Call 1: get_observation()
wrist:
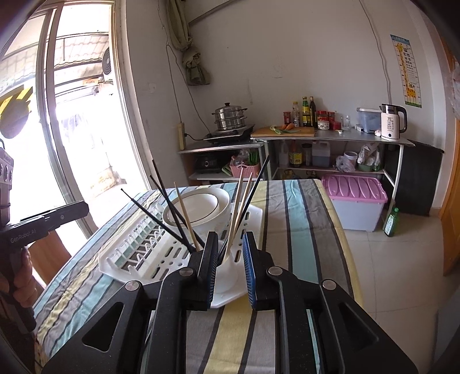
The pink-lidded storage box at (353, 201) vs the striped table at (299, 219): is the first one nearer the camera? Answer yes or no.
No
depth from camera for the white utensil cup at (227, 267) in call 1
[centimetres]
Around 24.1 cm
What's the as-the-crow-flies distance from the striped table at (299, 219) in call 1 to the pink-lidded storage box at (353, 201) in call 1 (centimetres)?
Around 91.5 cm
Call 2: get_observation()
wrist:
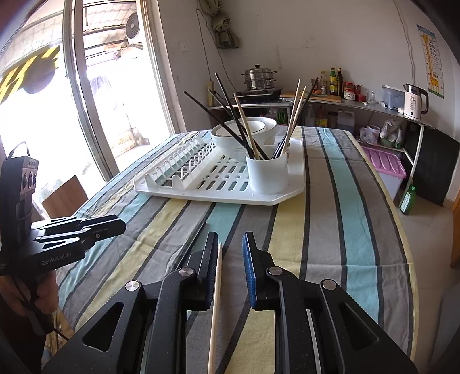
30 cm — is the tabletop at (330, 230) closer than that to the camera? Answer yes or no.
Yes
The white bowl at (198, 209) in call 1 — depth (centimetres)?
Around 40.5 cm
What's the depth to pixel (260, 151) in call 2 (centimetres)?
Around 29.6 cm
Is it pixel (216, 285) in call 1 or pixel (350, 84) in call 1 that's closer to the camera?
Pixel (216, 285) in call 1
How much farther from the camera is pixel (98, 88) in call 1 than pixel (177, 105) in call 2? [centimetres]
88.9 cm
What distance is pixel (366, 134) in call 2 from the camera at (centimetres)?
Around 106.7 cm
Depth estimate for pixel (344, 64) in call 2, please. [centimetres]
Around 94.0 cm
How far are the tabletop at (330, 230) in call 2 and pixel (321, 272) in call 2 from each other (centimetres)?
Around 6.8 cm
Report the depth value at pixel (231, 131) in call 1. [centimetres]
Around 129.4 cm
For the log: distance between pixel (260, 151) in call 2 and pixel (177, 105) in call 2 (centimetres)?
Around 117.4 cm
